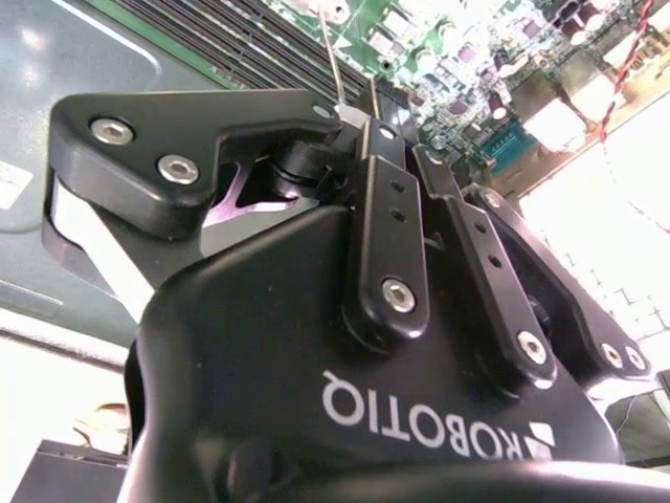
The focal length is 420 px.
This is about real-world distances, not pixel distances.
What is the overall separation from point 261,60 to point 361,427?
0.564 feet

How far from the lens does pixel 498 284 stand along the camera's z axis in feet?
0.303

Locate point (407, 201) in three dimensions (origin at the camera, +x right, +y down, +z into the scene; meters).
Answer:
(0.018, -0.011, 0.103)

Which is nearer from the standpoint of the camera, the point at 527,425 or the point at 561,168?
the point at 527,425

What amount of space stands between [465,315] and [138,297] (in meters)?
0.068

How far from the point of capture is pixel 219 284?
0.229ft

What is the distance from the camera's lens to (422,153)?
0.137m

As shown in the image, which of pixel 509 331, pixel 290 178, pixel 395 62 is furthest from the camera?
pixel 395 62

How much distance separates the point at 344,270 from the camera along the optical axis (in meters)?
0.086

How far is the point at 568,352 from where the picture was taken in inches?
4.01

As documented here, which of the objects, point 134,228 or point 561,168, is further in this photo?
point 561,168

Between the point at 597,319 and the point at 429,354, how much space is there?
2.24 inches

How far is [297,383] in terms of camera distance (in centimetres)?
6.4

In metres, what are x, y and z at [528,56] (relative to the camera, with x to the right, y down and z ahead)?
(0.088, -0.086, 0.186)

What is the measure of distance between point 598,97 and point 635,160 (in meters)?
0.043

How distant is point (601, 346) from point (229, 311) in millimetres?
88

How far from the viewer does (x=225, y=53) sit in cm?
18.5

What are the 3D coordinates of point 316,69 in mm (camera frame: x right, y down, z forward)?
(-8, -82, 191)

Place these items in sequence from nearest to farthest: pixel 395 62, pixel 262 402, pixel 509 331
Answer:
pixel 262 402 < pixel 509 331 < pixel 395 62

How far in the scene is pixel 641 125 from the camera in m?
0.194

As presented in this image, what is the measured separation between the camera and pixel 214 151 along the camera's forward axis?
91 mm

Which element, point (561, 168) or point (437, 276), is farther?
point (561, 168)

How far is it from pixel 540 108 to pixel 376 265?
16.1 centimetres
